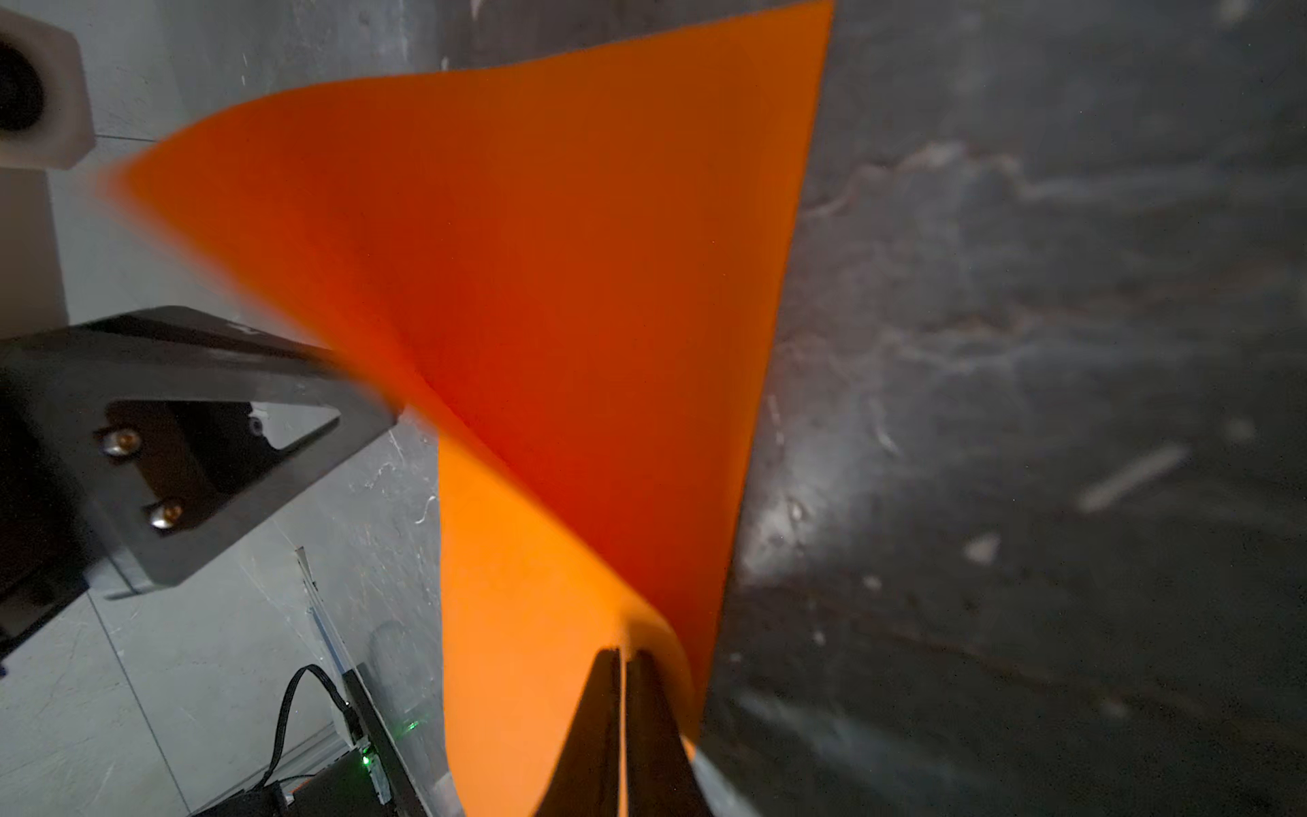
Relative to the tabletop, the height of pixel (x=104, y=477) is 73 millimeters.
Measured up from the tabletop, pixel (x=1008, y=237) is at 0 millimeters.
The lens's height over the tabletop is 54 millimeters.
